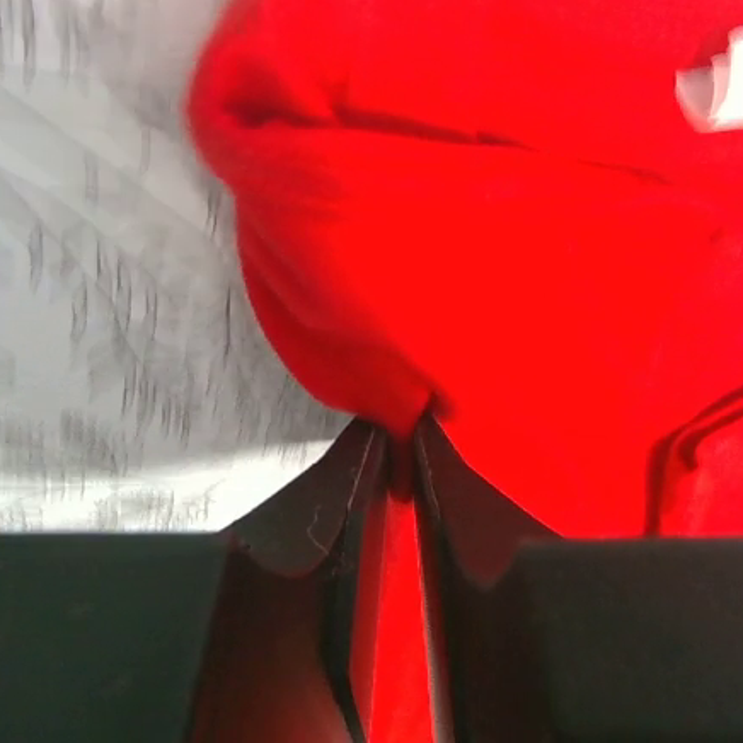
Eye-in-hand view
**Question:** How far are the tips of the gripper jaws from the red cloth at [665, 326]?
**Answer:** Approximately 84mm.

